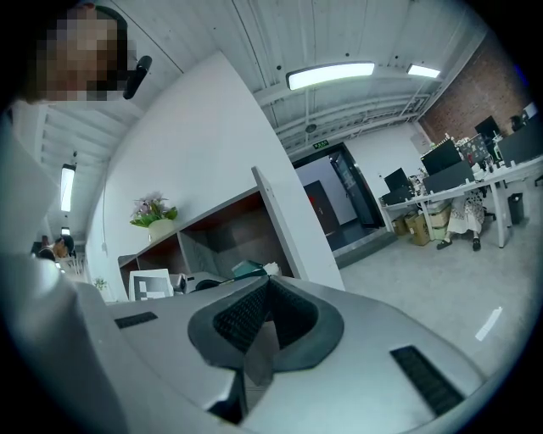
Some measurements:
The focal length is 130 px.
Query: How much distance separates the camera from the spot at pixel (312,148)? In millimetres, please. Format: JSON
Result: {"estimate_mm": 2828}
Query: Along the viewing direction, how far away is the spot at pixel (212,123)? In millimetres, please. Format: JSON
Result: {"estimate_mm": 482}
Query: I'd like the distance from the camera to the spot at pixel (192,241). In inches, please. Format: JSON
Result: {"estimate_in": 12.9}
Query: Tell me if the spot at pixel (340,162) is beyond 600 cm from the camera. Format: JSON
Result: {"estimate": false}
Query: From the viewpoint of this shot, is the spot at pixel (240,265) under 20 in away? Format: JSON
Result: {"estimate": true}
